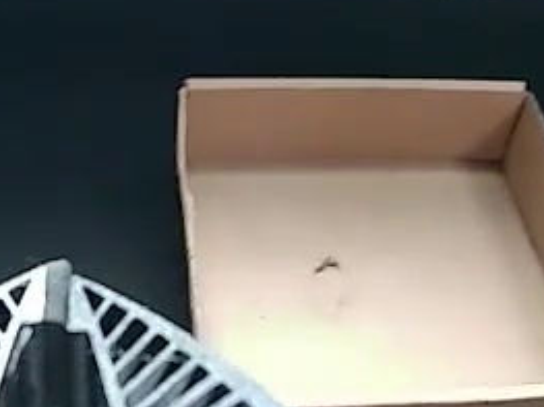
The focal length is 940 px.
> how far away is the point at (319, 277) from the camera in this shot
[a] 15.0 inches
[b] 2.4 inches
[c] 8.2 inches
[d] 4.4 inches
[a] 15.0 inches
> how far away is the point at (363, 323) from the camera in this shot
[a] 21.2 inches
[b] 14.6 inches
[b] 14.6 inches
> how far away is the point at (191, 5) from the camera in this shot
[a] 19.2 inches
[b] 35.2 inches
[a] 19.2 inches
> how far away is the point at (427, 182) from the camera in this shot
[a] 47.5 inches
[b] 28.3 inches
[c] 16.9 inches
[c] 16.9 inches
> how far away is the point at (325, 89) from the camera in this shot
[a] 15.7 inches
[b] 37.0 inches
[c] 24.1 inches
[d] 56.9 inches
[a] 15.7 inches
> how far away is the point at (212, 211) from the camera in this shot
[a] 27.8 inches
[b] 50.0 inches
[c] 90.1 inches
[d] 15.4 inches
[d] 15.4 inches
